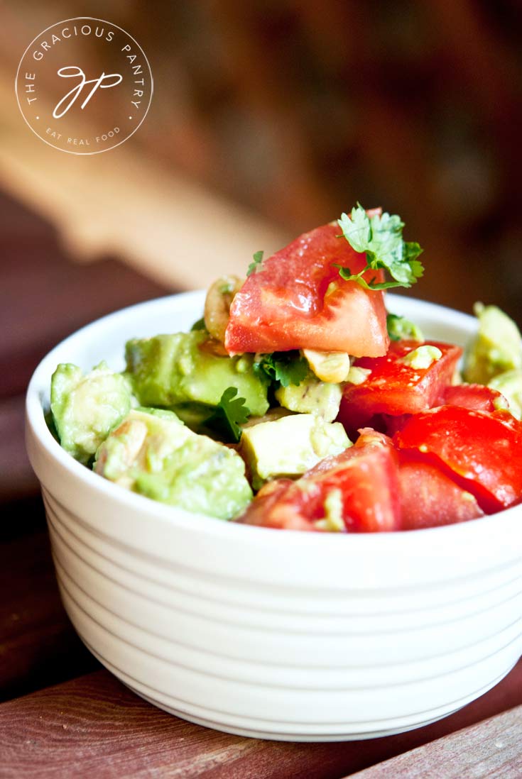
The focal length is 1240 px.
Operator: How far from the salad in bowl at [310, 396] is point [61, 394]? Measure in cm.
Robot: Around 6.0cm
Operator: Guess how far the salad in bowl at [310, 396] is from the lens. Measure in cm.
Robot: Around 30.0cm
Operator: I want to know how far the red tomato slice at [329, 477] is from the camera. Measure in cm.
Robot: Around 26.7cm
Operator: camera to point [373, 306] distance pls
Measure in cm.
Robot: Around 30.3cm
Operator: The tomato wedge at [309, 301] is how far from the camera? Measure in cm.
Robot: Around 30.8cm
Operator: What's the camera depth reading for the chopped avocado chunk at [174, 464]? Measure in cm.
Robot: Around 27.3cm
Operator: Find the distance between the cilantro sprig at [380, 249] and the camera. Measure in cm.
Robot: Around 30.8cm
